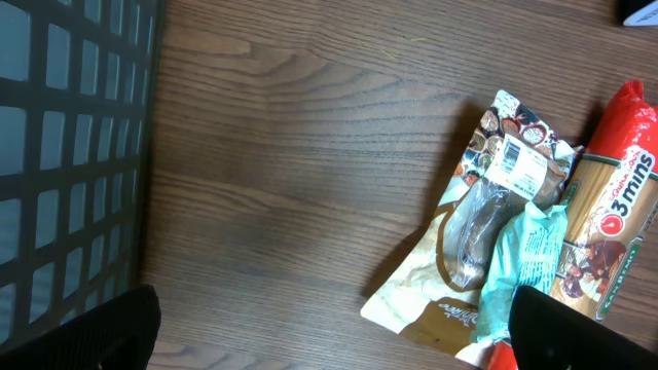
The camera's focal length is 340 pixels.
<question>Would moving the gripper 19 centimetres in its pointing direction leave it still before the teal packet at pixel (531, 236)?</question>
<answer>No</answer>
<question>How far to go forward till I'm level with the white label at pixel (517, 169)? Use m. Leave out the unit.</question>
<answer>0.177</answer>
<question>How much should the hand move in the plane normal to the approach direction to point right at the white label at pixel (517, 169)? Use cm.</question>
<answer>15.1 right, 3.4 down</answer>
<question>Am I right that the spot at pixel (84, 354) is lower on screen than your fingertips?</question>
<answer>Yes</answer>
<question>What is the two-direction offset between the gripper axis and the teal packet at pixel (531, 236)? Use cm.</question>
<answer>15.9 right, 7.9 down</answer>
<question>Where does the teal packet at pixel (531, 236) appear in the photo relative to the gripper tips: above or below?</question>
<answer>Above</answer>
